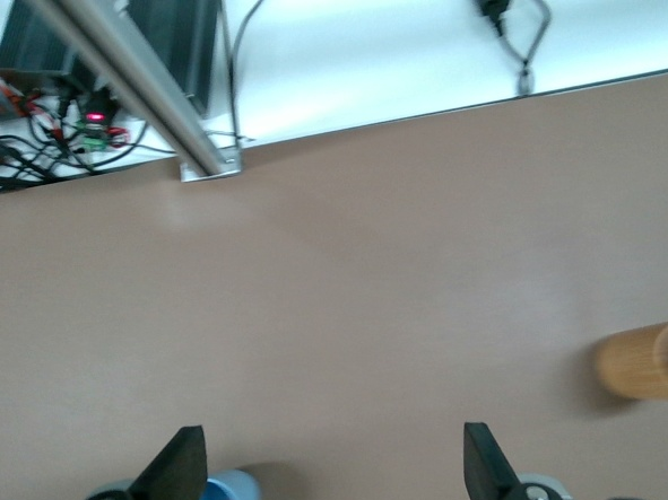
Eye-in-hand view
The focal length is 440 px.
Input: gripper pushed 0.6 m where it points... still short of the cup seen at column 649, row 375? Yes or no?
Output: No.
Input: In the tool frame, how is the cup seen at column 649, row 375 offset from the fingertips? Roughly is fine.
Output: Right by 12 in / down by 3 in / forward by 10 in.
